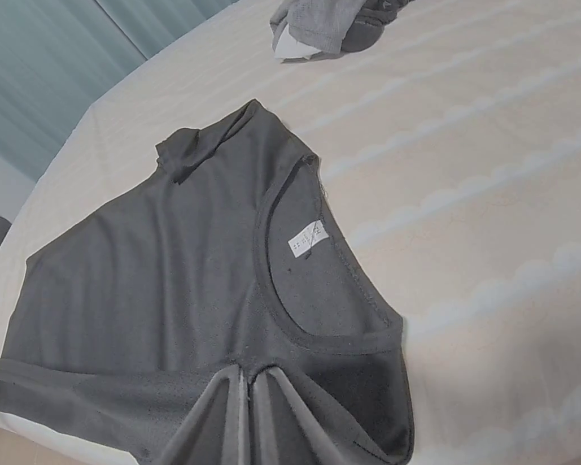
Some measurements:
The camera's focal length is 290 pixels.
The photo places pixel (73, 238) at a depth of 43cm.
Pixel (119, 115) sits 75cm from the camera.
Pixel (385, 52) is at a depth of 33cm.
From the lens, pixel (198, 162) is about 36cm away.
